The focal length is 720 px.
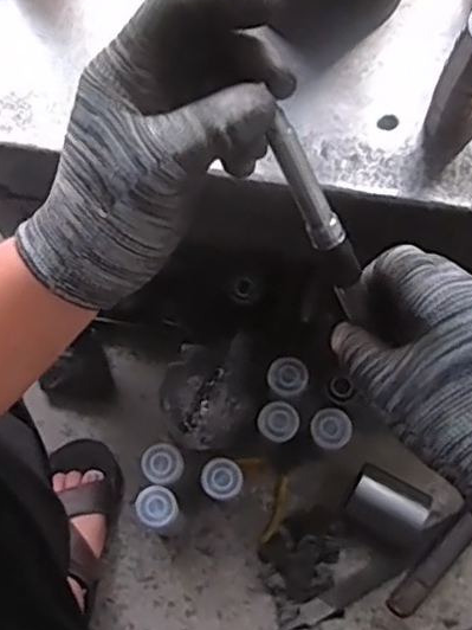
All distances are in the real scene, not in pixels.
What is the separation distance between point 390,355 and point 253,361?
0.482 m

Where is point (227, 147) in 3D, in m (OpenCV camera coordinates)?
(-0.004, -0.074, 0.321)

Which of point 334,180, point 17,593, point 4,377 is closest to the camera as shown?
point 4,377

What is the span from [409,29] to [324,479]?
1.737ft

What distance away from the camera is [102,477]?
861 millimetres

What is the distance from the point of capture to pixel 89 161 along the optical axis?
318mm

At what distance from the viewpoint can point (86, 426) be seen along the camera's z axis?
3.012 feet

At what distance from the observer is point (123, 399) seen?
0.923 metres

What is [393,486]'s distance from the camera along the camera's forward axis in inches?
33.56

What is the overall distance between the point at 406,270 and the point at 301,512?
55.5 centimetres

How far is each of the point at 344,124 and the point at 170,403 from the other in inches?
17.97

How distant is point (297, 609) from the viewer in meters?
0.835

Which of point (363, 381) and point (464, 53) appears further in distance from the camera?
point (464, 53)

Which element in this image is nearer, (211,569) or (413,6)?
(413,6)

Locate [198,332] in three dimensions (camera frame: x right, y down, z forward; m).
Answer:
(-0.047, 0.021, 0.875)

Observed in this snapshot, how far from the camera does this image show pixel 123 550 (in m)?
0.865

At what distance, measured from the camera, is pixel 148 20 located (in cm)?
31.5

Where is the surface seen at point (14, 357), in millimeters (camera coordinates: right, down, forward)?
(-112, 21, 359)

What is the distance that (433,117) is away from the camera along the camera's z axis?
1.732 ft

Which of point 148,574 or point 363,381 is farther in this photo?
point 148,574

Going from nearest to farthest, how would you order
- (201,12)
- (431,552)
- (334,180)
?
(201,12) < (334,180) < (431,552)

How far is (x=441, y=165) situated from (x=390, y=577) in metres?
0.507

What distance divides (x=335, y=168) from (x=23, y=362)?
279 mm
